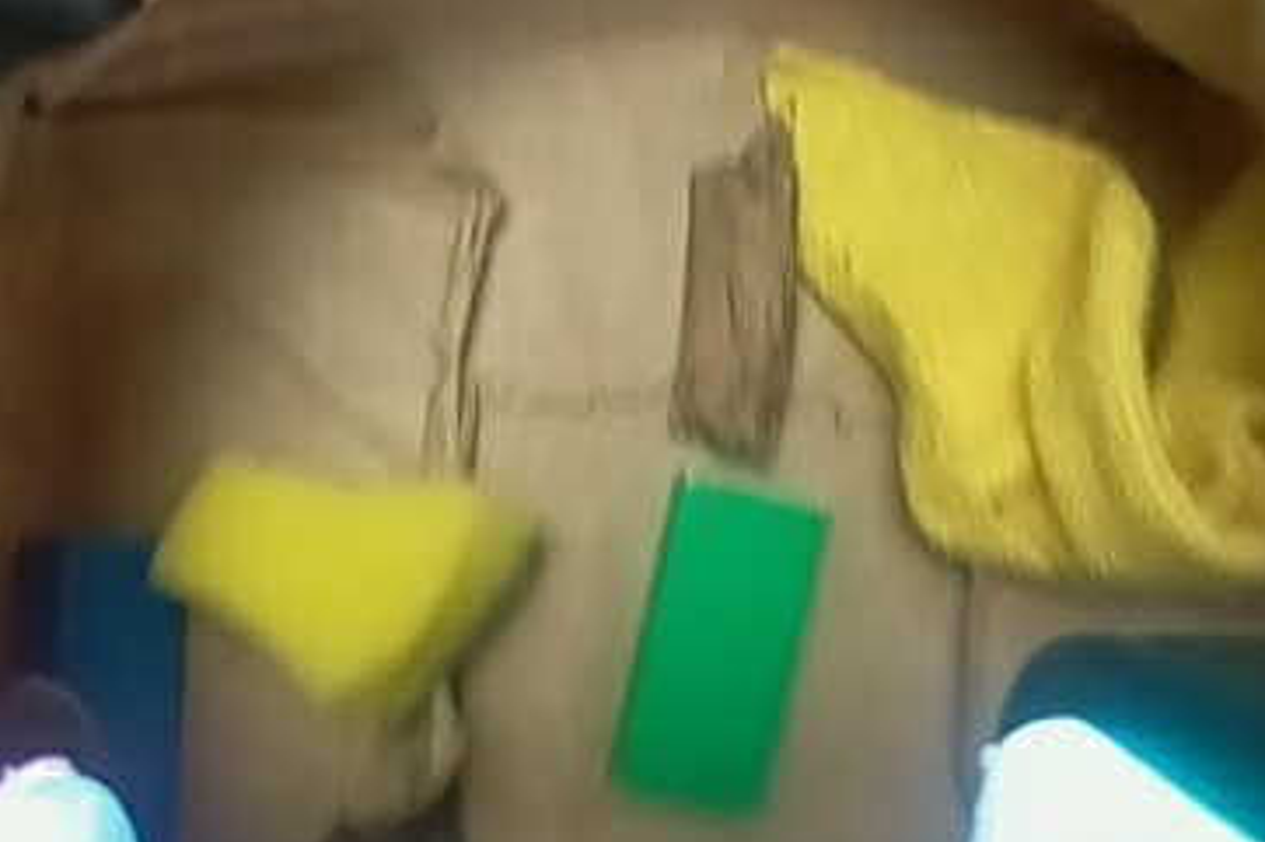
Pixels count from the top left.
Query: Estimate depth: the yellow cloth.
a. 0.110 metres
b. 0.209 metres
Result: b
Query: How wide does the hand have to open to take the green block located at (718, 641)?
a. 0.019 metres
b. 0.053 metres
c. 0.031 metres
Result: c
Query: Please tell me the depth of the blue block located at (103, 644) as seen from the camera.
a. 0.208 metres
b. 0.332 metres
c. 0.130 metres
Result: a
Query: How much jaw opening does the wood chip require, in metres?
Result: 0.022 metres.
Query: Work out how long the green block located at (718, 641) is.
a. 0.063 metres
b. 0.104 metres
c. 0.023 metres
d. 0.038 metres
Result: a
Query: What's the range from the camera to the yellow sponge?
a. 0.070 metres
b. 0.197 metres
c. 0.118 metres
Result: b
Query: What's the depth of the green block located at (718, 641) in this frame?
a. 0.221 metres
b. 0.465 metres
c. 0.105 metres
Result: a
Query: What is the depth value of the wood chip?
a. 0.222 metres
b. 0.104 metres
Result: a
